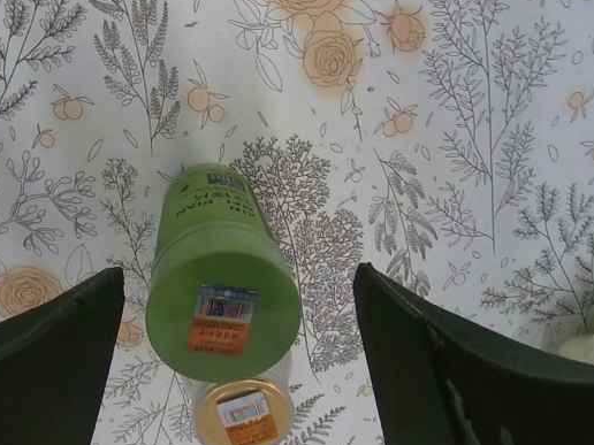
How far from the tips of my gripper is the green pill bottle? -> 1.5 centimeters
